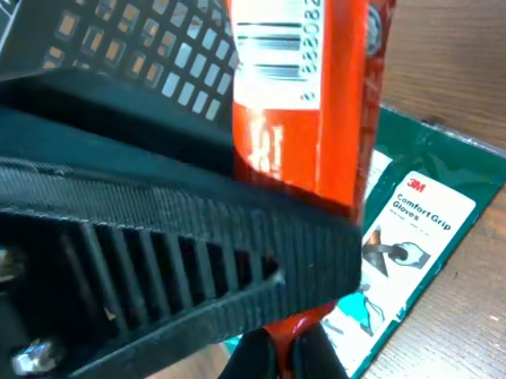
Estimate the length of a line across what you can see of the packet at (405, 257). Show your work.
Real span ≈ 21.1 cm
Endpoints: (365, 369), (452, 131)
Span in the image = √((452 - 365)² + (369 - 131)²) = 253 px
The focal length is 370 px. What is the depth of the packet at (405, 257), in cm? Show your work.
Depth = focal length × real span / span in the image = 370 × 21.1 / 253 = 30.9 cm
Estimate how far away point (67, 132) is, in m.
0.06
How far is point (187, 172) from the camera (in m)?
0.06
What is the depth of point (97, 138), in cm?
6.4
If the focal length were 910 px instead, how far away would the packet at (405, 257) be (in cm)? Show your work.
Depth = focal length × real span / span in the image = 910 × 21.1 / 253 = 75.9 cm
